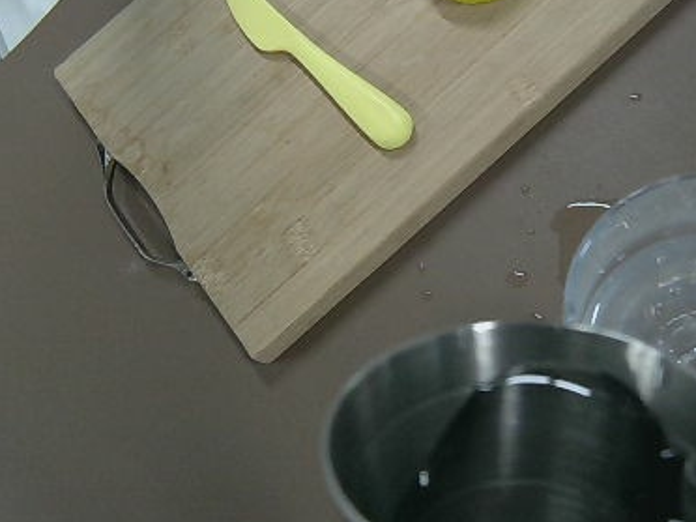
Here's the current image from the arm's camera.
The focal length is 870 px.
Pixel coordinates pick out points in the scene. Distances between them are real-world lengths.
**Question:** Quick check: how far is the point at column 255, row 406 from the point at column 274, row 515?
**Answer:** 0.052 metres

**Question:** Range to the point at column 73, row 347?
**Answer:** 0.492 metres

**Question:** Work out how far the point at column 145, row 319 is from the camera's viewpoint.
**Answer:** 0.481 metres

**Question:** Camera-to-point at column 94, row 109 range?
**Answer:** 0.518 metres

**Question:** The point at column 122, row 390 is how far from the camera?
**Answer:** 0.472 metres

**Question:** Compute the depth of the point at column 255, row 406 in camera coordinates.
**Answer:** 0.439 metres

